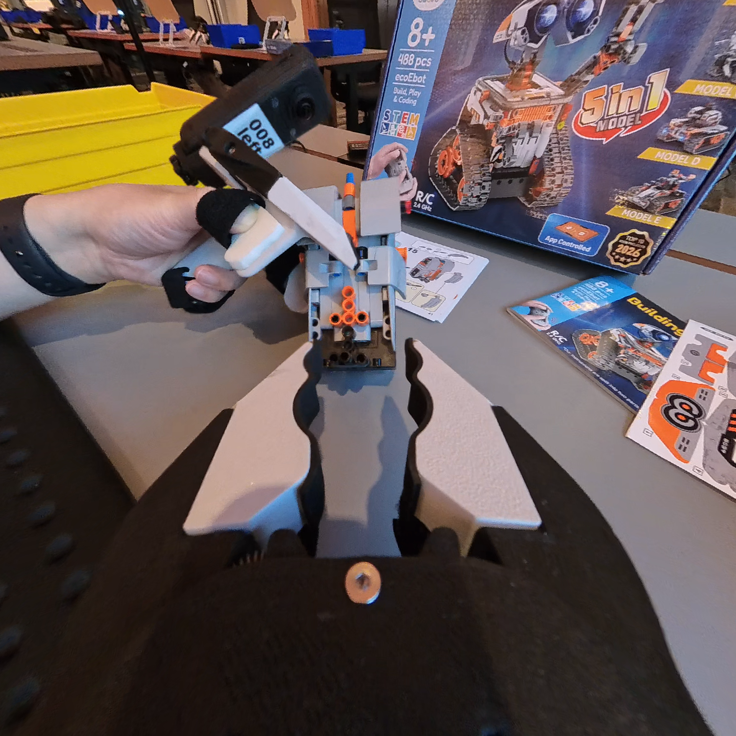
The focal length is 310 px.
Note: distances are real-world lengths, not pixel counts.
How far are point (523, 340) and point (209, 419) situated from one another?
24.6 centimetres

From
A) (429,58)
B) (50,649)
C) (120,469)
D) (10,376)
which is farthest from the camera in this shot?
(429,58)

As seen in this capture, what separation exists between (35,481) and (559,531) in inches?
9.02

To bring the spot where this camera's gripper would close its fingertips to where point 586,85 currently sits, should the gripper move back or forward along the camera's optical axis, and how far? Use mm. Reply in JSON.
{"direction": "forward", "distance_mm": 105}

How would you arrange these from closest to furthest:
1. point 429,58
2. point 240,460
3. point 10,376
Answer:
point 240,460, point 10,376, point 429,58

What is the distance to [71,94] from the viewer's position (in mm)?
432

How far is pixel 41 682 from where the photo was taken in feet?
0.356

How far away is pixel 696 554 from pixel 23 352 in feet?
1.427

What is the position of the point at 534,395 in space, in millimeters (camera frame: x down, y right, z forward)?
(19, 118, 218)

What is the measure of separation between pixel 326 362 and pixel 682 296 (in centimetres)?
34.7

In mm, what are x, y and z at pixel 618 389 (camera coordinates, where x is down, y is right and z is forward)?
(15, 177, 218)

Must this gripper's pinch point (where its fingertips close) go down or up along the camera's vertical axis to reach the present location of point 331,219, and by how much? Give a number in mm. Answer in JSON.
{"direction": "up", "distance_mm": 68}

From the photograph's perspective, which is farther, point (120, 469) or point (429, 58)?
point (429, 58)

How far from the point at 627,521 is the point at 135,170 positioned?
563 mm

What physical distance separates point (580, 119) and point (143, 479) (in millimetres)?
427

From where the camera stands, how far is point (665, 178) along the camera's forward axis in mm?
250

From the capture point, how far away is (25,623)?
119 mm

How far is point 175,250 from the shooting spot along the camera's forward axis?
0.684 ft

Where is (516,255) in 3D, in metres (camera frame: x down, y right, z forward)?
(-0.125, 0.165, 0.343)

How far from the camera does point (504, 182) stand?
309mm

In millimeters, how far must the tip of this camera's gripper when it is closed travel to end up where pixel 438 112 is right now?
314

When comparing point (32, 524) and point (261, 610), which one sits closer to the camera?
point (261, 610)

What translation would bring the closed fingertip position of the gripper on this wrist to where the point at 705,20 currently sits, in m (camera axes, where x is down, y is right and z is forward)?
(-0.231, 0.239, 0.064)

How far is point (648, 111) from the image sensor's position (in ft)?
0.798

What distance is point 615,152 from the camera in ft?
0.853

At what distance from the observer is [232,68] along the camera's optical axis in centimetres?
222.8

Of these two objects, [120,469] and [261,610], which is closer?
[261,610]
